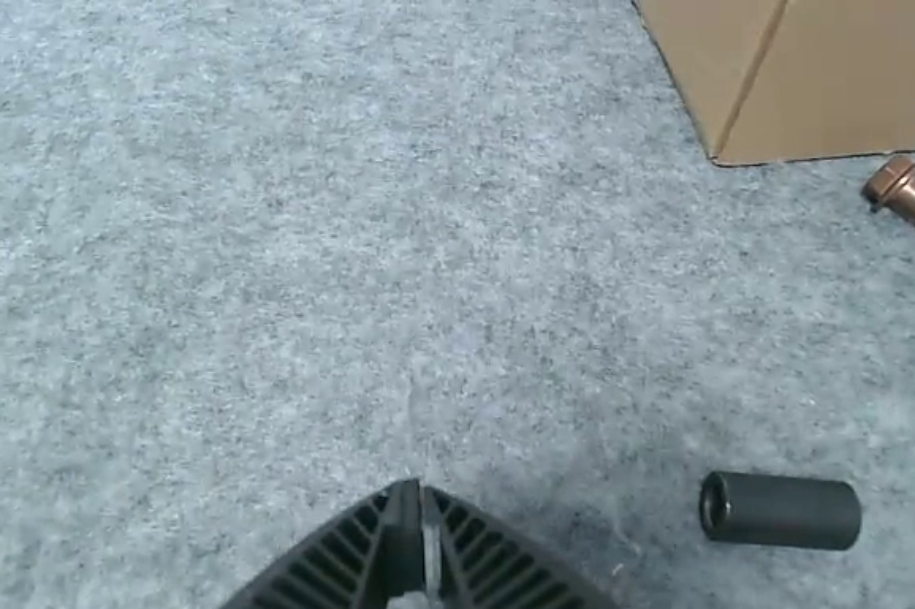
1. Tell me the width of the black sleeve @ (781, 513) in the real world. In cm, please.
1.7 centimeters
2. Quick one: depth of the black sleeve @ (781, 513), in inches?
6.9 inches
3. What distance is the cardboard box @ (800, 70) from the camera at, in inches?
8.9 inches
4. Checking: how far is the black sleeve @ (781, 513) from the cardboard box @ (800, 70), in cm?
14.2 centimeters
